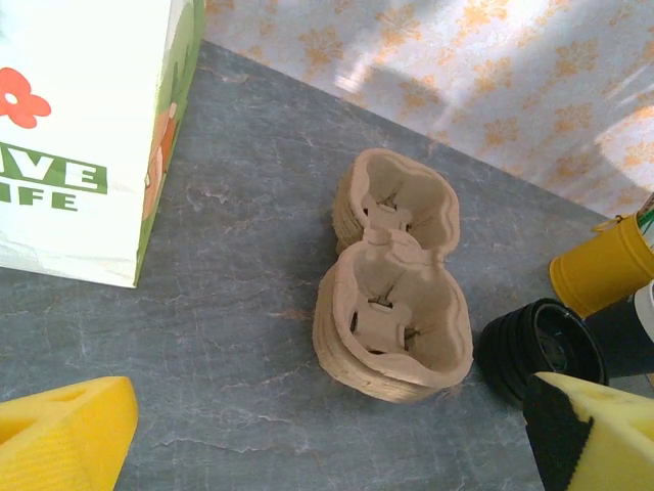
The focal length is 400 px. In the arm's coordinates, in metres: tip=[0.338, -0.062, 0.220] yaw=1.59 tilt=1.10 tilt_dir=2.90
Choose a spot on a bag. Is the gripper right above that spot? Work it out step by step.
Bag: pixel (82, 133)
Going straight down, the gripper lands at: (182, 469)
Gap right in the picture ≈ -0.085 m
Gap up in the picture ≈ 0.109 m
Picture right, in the arm's axes = (cos(yaw), sin(yaw)) = (cos(1.59), sin(1.59)) = (-0.019, 1.000)
Picture up, in the arm's axes = (-sin(yaw), cos(yaw)) = (-1.000, -0.019)
Move = gap right · picture right + gap up · picture up = -0.085 · (-0.019, 1.000) + 0.109 · (-1.000, -0.019) = (-0.107, -0.087) m
Target = tip + move = (0.338, -0.062) + (-0.107, -0.087) = (0.231, -0.149) m
Distance to move = √((-0.107)² + (-0.087)²) = 0.138 m
Lined up (within 0.02 m)? 0.138 ≥ 0.02, so no
